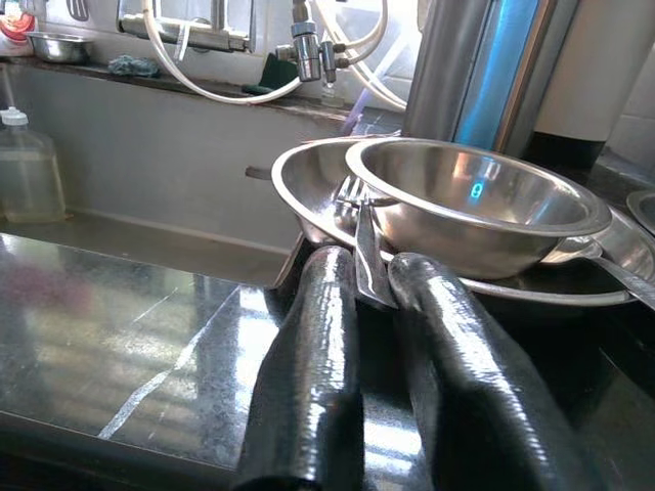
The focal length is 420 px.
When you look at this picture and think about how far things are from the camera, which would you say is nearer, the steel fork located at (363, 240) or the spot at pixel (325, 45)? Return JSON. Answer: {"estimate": "steel fork located at (363, 240)"}
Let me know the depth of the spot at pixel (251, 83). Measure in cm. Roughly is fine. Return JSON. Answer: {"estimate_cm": 59}
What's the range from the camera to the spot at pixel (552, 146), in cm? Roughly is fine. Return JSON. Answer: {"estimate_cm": 43}
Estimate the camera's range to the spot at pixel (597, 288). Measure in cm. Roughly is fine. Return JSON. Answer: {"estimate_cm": 16}
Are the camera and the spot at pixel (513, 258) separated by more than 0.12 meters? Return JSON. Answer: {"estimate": true}
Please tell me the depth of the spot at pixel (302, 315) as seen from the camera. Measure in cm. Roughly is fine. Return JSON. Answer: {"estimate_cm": 7}
